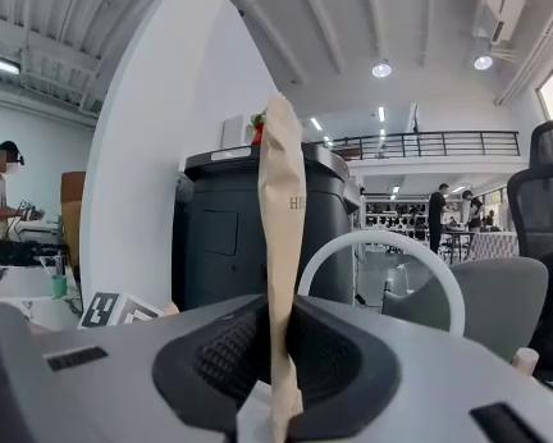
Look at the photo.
The camera sees the point at <314, 78> at a depth of 202.7 inches.
Relative to the camera, the point at <240, 260> sits at a depth of 20.2 inches.
Taking depth into account, the point at <219, 292> and the point at <240, 260> are 4.9 inches apart.
Of the two, the point at <241, 73> and the point at <188, 255>, the farther is the point at <241, 73>.
